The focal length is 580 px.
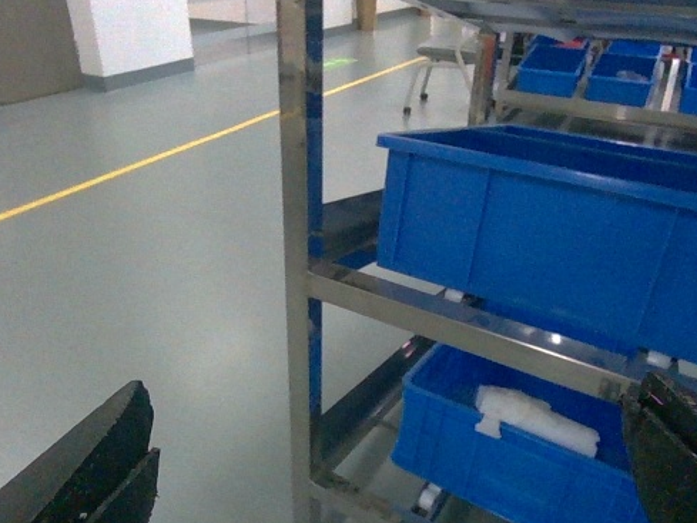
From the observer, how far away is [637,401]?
0.098m

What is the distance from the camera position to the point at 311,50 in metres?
0.635

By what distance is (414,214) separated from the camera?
719 mm

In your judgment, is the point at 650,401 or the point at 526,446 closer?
the point at 650,401

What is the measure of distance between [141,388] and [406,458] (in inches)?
37.08

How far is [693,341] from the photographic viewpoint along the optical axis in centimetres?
59.1

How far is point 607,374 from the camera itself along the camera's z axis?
59.1 cm

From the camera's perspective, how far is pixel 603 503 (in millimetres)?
808

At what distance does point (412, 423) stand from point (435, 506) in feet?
0.450

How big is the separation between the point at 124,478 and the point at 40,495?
18mm

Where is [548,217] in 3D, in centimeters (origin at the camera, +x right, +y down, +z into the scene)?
(21.9, -4.8, 63.4)

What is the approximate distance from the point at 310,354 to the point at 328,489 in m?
0.270

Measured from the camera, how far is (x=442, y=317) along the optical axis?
0.673m

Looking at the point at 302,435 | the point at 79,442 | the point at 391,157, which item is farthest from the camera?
the point at 302,435

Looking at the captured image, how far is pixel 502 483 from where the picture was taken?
0.885 meters

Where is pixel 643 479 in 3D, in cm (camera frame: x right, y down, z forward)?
(4.9, 3.6, 9.5)

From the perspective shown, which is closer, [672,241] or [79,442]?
[79,442]

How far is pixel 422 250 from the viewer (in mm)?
725

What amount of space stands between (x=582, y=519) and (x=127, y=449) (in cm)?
90.5

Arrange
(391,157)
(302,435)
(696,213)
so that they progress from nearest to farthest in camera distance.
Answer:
(696,213)
(391,157)
(302,435)

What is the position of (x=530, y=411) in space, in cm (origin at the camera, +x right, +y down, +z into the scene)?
(27.3, 22.5, 85.9)

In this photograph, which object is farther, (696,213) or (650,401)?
(696,213)
